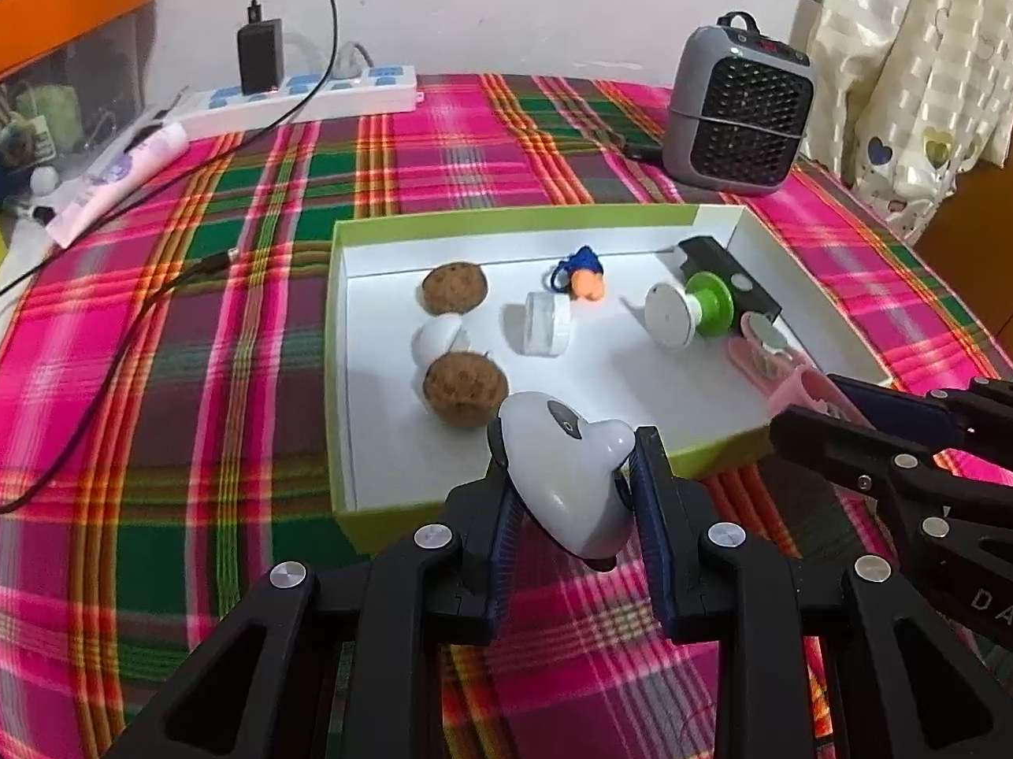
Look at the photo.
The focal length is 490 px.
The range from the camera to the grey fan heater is 31.2 cm.
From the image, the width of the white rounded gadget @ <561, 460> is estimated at 2.9 cm.
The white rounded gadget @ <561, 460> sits 9.7 cm from the camera.
